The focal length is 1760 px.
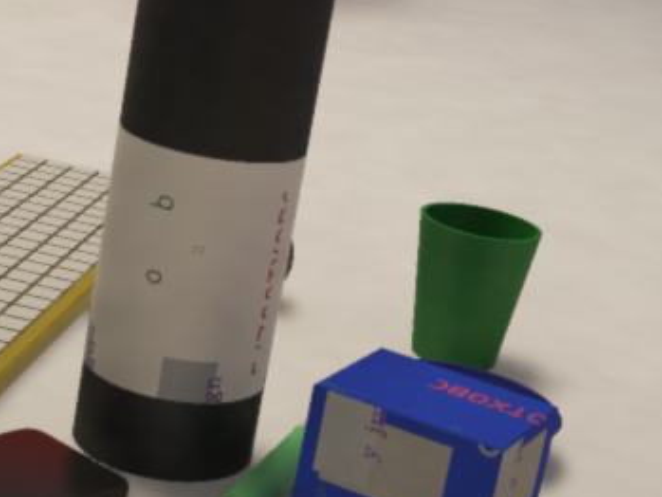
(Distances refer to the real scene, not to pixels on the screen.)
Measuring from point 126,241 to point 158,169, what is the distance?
0.039 meters

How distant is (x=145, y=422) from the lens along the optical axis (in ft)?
2.646

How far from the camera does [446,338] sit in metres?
1.025

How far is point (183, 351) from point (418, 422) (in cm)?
13.2

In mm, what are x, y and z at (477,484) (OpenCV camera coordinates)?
(59, 95, 708)

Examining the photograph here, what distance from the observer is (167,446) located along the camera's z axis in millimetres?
809

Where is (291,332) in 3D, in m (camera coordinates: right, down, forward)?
(-0.024, 0.050, 1.041)

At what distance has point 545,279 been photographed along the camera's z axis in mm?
1246

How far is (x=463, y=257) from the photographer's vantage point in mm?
1004

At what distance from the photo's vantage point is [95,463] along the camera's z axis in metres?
0.799

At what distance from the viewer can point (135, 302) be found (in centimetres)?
79.5

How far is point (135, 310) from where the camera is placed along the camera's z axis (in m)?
0.796

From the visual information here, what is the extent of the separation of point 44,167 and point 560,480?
1.595 feet

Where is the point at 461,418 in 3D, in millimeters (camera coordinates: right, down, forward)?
(54, 70, 726)

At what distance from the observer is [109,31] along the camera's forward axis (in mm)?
1841
